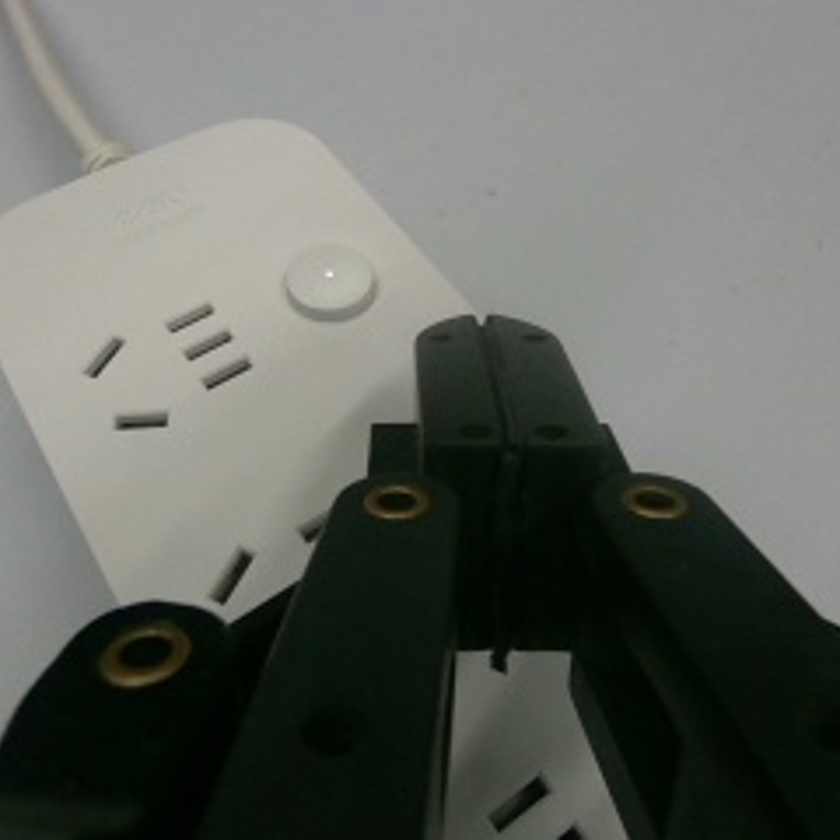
Q1. If someone who confuses left with right were asked to point at the object on the left here, which would they point at, the round switch button at (330, 281) or the power strip?
A1. The round switch button.

Q2. After a left-right flip of the image, is the power strip to the right or left of the round switch button at (330, 281)?
A2. Right.

